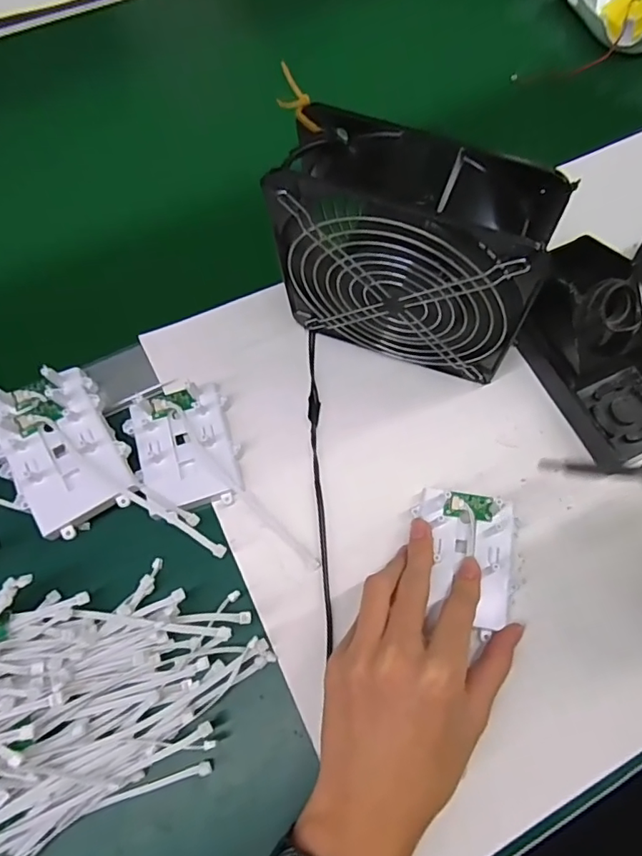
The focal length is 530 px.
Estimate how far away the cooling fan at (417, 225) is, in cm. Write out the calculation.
Edges: (261, 185), (545, 273)
Physical size ≈ 18.3 cm
Size in pixels = √((545 − 261)² + (273 − 185)²) = 297 px
Depth = focal length × physical size / size in pixels = 530 × 18.3 / 297 = 32.7 cm
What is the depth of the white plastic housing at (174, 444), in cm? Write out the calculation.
Edges: (167, 384), (195, 508)
Physical size ≈ 8.4 cm
Size in pixels = √((195 − 167)² + (508 − 384)²) = 127 px
Depth = focal length × physical size / size in pixels = 530 × 8.4 / 127 = 35.1 cm
